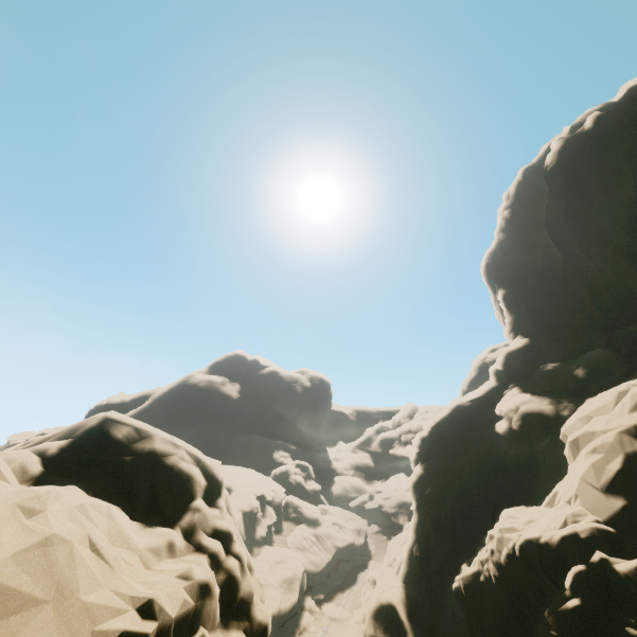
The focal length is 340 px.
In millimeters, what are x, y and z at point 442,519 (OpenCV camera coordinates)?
(9019, 14696, 24913)

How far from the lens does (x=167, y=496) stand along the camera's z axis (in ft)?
23.8

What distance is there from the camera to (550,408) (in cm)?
2252

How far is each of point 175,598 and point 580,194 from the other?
34245 mm

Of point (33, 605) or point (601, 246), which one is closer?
point (33, 605)

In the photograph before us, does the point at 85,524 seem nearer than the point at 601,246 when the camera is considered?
Yes

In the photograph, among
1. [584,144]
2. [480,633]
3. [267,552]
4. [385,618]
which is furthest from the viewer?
[267,552]

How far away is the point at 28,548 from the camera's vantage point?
11.8ft

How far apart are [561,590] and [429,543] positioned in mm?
11199

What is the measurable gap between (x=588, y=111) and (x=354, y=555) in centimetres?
5590

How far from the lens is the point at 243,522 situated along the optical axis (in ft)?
115

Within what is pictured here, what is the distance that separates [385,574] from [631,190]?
36.8m

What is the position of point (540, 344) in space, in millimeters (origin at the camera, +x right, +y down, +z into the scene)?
(18709, 2253, 28760)

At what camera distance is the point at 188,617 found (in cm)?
514

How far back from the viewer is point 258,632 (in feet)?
22.3

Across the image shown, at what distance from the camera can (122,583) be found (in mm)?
4365

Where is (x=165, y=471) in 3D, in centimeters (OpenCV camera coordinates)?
(-334, 334, 744)

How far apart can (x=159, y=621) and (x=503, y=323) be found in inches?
1544

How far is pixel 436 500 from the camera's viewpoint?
26171 mm

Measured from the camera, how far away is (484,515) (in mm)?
23375

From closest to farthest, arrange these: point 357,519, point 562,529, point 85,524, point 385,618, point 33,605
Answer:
point 33,605
point 85,524
point 562,529
point 385,618
point 357,519

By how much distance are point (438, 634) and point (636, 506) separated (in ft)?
56.0

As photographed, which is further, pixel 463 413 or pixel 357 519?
pixel 357 519
